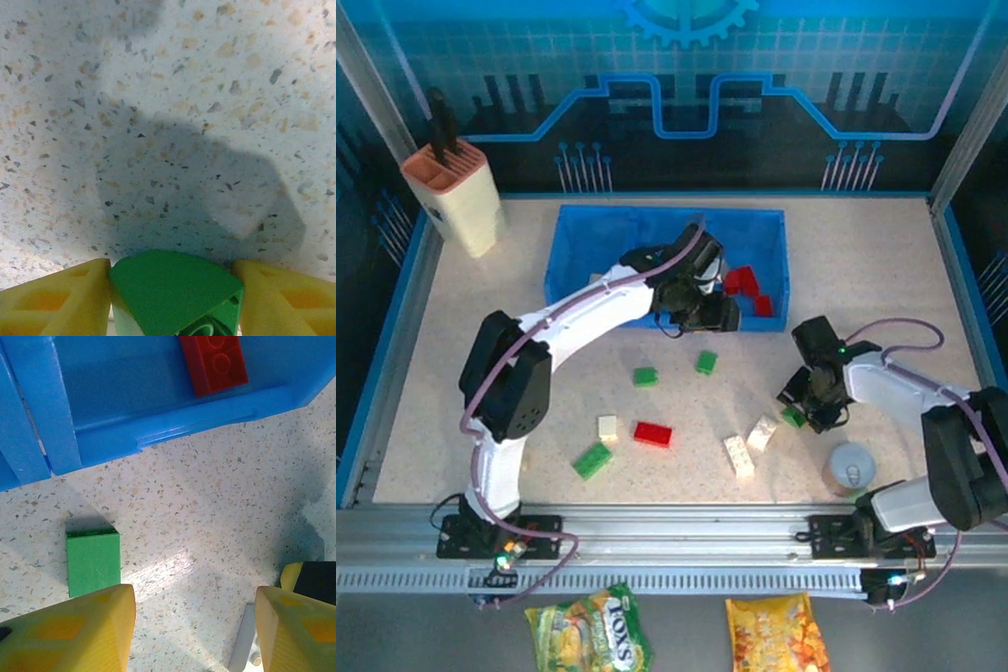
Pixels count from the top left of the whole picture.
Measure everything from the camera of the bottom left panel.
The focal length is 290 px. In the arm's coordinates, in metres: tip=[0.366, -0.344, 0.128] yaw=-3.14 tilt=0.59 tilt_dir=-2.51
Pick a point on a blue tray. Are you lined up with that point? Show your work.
Blue tray: pixel (176, 420)
Going straight down, the gripper lands at: (118, 530)
Error right in the image ≈ 0.020 m
Error up in the image ≈ 0.065 m
Image right, in the arm's axes = (cos(yaw), sin(yaw)) = (cos(-3.14), sin(-3.14)) = (-1.000, -0.002)
Image up, in the arm's axes = (-sin(yaw), cos(yaw)) = (0.002, -1.000)
Move = error right × image right + error up × image up = 0.020 × (-1.000, -0.002) + 0.065 × (0.002, -1.000) = (-0.020, -0.065) m
Target = tip + move = (0.366, -0.344) + (-0.020, -0.065) = (0.346, -0.409) m
Distance to move = √((-0.020)² + (-0.065)²) = 0.068 m
Lined up (within 0.02 m)? 0.068 ≥ 0.02, so no
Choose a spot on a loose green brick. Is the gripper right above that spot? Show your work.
Loose green brick: pixel (93, 563)
Going straight down, the gripper lands at: (118, 530)
Error right in the image ≈ -0.017 m
Error up in the image ≈ -0.017 m
Image right, in the arm's axes = (cos(yaw), sin(yaw)) = (cos(-3.14), sin(-3.14)) = (-1.000, -0.002)
Image up, in the arm's axes = (-sin(yaw), cos(yaw)) = (0.002, -1.000)
Move = error right × image right + error up × image up = -0.017 × (-1.000, -0.002) + (-0.017) × (0.002, -1.000) = (0.017, 0.017) m
Target = tip + move = (0.366, -0.344) + (0.017, 0.017) = (0.383, -0.327) m
Distance to move = √(0.017² + 0.017²) = 0.024 m
Lined up (within 0.02 m)? 0.024 ≥ 0.02, so no
